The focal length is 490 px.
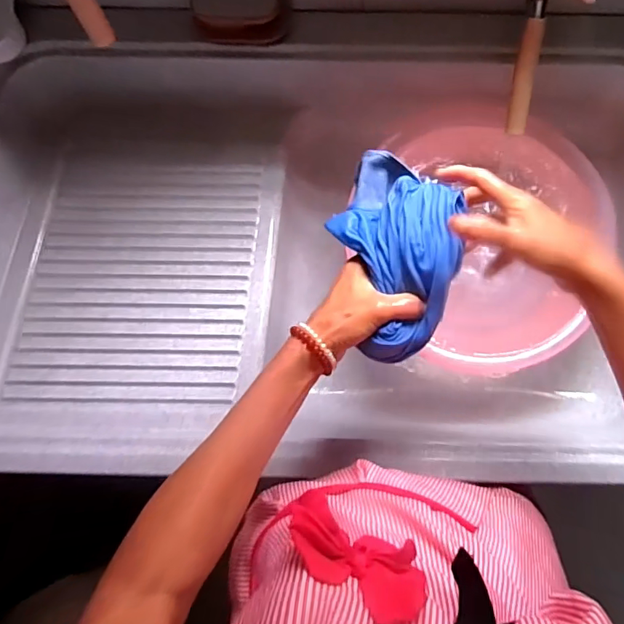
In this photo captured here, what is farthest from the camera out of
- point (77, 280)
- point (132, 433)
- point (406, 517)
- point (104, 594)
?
point (77, 280)

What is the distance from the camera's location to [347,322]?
387mm

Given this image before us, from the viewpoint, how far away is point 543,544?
436 mm

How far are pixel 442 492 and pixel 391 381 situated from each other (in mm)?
287

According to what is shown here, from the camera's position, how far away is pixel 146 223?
0.667 m

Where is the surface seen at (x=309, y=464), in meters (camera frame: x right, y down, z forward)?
(0.002, 0.157, 0.536)

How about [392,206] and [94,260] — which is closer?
[392,206]

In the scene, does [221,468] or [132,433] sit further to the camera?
[132,433]

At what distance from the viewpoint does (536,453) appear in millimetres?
501

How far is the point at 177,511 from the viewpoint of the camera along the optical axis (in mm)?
362

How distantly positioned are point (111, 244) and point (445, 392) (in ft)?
1.612

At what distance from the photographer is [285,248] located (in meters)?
0.686

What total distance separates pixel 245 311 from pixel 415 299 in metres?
0.279

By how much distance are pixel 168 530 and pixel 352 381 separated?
1.334 feet

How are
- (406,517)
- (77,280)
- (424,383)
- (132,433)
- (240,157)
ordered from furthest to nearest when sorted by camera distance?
(240,157)
(424,383)
(77,280)
(132,433)
(406,517)

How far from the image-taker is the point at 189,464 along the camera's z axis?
0.381 m

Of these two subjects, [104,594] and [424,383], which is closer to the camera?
[104,594]

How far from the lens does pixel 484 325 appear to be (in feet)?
2.073

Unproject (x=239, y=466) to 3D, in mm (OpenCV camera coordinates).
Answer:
(-47, 108, 372)

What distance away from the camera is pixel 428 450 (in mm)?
527

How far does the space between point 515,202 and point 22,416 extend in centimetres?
56.3

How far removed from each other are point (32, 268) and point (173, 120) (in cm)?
27.9

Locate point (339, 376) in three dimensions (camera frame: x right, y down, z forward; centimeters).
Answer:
(4.5, 9.1, 73.0)
